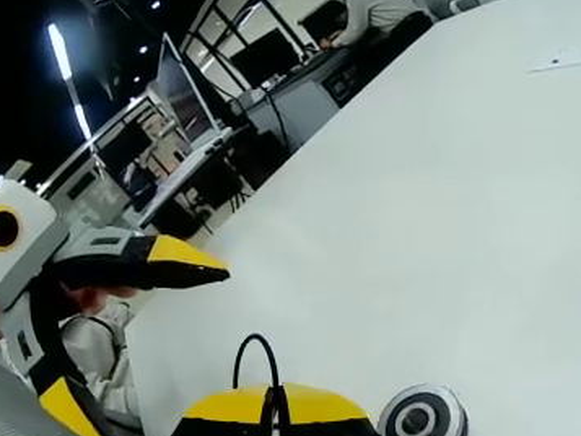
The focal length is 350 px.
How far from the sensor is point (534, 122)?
0.846 ft

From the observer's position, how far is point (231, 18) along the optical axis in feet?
13.187

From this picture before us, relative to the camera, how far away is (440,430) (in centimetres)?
11.9

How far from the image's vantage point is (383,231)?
0.298 metres

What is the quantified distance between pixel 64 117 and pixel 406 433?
16.183 ft

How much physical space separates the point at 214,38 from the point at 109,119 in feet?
6.637

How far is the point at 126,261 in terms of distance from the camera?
0.624ft

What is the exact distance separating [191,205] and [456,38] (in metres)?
3.192

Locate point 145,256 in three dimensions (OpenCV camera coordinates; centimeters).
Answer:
(-8.5, 2.3, 19.0)

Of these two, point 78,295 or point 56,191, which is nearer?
point 78,295

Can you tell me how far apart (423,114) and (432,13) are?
1969 millimetres

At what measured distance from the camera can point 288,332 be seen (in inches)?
10.63

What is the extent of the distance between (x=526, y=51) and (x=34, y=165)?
17.611ft

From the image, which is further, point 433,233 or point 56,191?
point 56,191

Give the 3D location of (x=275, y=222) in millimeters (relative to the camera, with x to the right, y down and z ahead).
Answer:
(-20, 6, 473)

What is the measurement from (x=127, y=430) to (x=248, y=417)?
11.72 inches

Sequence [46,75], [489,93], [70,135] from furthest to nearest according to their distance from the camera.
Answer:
[70,135], [46,75], [489,93]

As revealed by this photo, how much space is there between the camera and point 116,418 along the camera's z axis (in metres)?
0.282

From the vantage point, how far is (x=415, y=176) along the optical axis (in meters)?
0.334

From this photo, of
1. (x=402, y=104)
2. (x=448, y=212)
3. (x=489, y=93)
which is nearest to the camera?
(x=448, y=212)

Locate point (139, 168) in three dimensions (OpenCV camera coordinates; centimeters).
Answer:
(-157.0, -52.5, 333.1)

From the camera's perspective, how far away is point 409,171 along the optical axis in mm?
349
